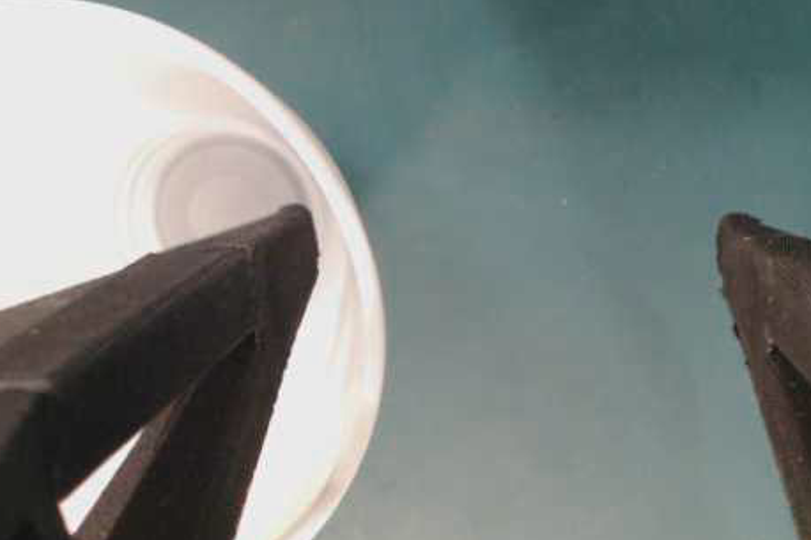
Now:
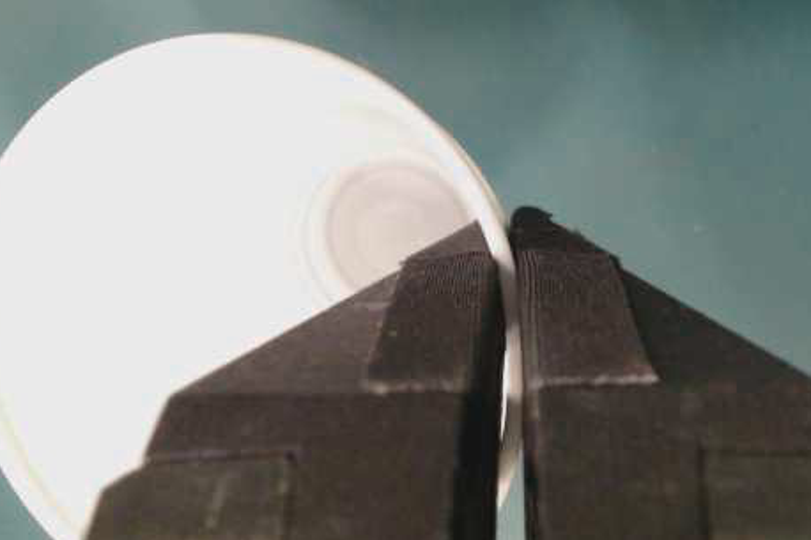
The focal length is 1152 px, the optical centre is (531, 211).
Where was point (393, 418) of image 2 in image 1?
on the gripper
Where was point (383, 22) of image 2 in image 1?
out of view
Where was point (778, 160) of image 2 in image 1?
[673, 122]
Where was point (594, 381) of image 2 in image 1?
on the gripper
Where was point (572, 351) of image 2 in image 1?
on the gripper
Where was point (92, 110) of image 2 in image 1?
out of view
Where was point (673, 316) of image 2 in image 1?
on the gripper
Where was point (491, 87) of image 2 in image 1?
[339, 12]
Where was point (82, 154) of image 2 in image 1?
out of view
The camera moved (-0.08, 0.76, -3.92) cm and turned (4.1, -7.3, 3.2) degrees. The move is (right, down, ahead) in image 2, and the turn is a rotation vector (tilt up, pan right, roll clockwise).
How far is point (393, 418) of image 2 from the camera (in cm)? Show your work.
Same point in image 1: it moves with the camera, so can't triangulate
Depth by eye ≈ 8.6 cm
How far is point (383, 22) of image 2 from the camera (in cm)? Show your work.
Same point in image 1: out of view, so can't triangulate
Depth by eye ≈ 25.0 cm
